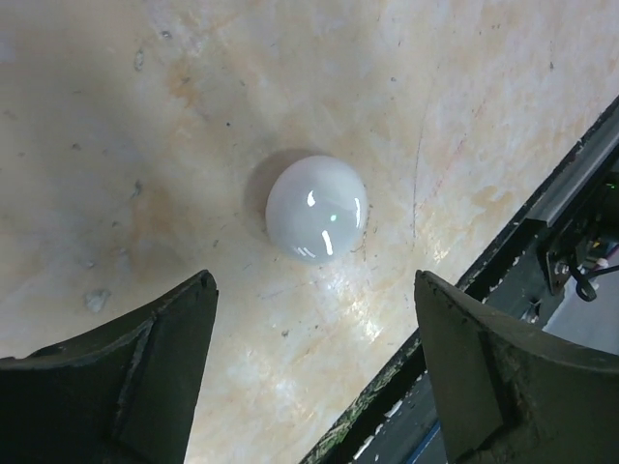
Which is closer to where the photo was taken from, the point at (x=94, y=28) or the point at (x=337, y=17)?
A: the point at (x=337, y=17) B: the point at (x=94, y=28)
B
is the camera less than 0.17 m away from the point at (x=582, y=30)
A: No B: Yes
A
ok so the point at (x=34, y=107) and the point at (x=417, y=286), which one is further away from the camera in this shot
A: the point at (x=417, y=286) B: the point at (x=34, y=107)
A
Which object has the greater depth, the point at (x=360, y=44) or the point at (x=187, y=44)?
A: the point at (x=187, y=44) B: the point at (x=360, y=44)
B
